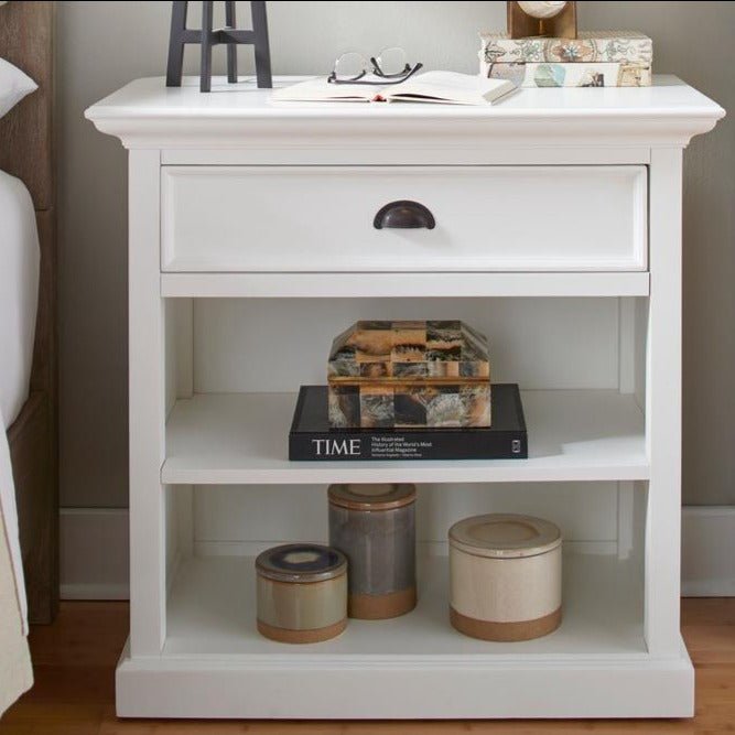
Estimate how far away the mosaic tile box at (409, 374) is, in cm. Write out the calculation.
Edges: (327, 374), (490, 374)
True span: about 21.8 cm
Span in the image = 490 - 327 = 163 px
Focal length: about 2690 px
Distance from the camera = focal length * true span / span in the image = 2690 * 21.8 / 163 = 359.8 cm
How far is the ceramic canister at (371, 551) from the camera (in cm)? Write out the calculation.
Edges: (373, 483), (374, 619)
True span: about 18.9 cm
Span in the image = sqrt((374 - 373)^2 + (619 - 483)^2) = 136 px
Distance from the camera = focal length * true span / span in the image = 2690 * 18.9 / 136 = 373.8 cm
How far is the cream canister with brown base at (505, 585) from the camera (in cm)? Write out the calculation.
Edges: (505, 513), (505, 642)
True span: about 17.4 cm
Span in the image = 642 - 513 = 129 px
Distance from the camera = focal length * true span / span in the image = 2690 * 17.4 / 129 = 362.8 cm
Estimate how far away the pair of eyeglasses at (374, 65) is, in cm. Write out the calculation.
Edges: (330, 72), (423, 64)
True span: about 12.7 cm
Span in the image = sqrt((423 - 330)^2 + (72 - 64)^2) = 93 px
Distance from the camera = focal length * true span / span in the image = 2690 * 12.7 / 93 = 367.3 cm
